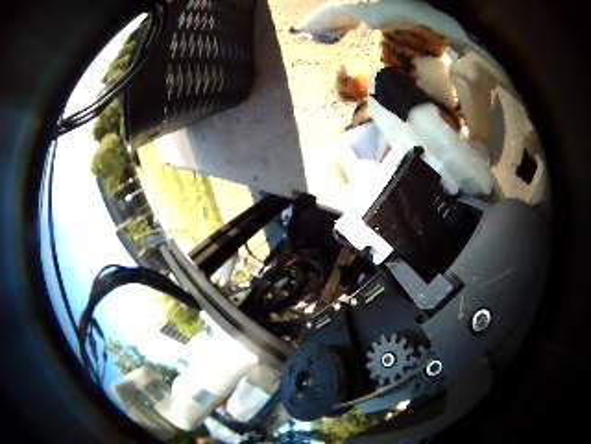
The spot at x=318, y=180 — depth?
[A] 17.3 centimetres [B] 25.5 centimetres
A
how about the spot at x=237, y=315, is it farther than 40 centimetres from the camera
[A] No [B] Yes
A
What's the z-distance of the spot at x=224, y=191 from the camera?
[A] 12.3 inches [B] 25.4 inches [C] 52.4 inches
C
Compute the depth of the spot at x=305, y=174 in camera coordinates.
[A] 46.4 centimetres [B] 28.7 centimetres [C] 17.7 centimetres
C
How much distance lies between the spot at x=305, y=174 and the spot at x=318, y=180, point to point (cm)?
1.9 centimetres
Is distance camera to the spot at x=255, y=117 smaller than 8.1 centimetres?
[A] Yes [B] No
B
